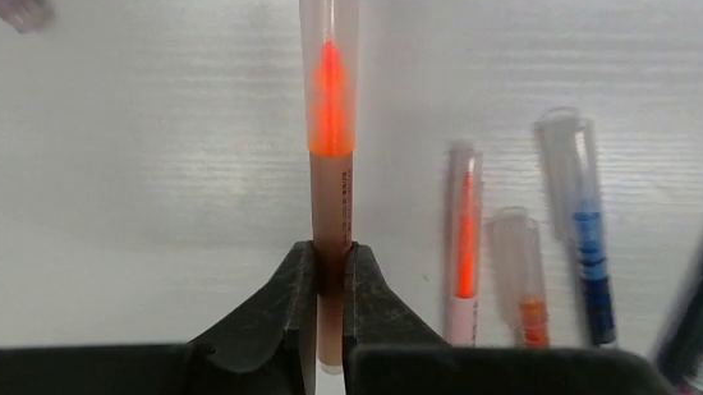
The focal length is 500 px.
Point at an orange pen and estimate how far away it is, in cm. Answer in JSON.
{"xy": [517, 237], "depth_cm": 17.4}
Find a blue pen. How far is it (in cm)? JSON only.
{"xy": [564, 134], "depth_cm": 16.0}
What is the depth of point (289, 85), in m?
0.158
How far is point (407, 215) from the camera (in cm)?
17.3
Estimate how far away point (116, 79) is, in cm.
16.0
